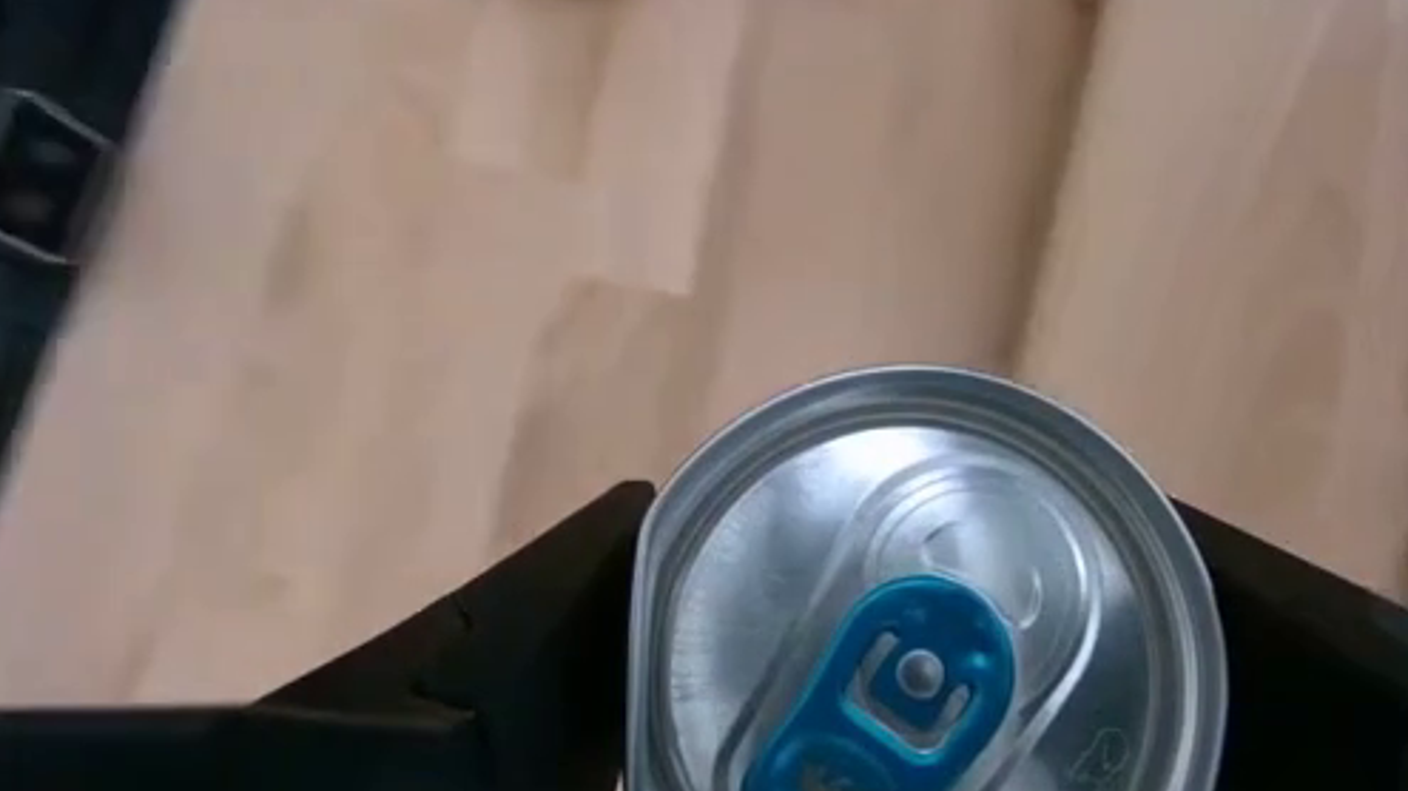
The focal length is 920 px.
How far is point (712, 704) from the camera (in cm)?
7.7
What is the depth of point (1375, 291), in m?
0.304
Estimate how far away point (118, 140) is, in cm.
30.5
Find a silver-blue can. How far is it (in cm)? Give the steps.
Location: (931, 650)
Edge pixels: (635, 614), (1216, 614)
Size in the image = 1216 - 635 = 581 px
True size ≈ 5.0 cm
Distance = focal length · true size / size in the image = 920 · 5.0 / 581 = 7.9 cm
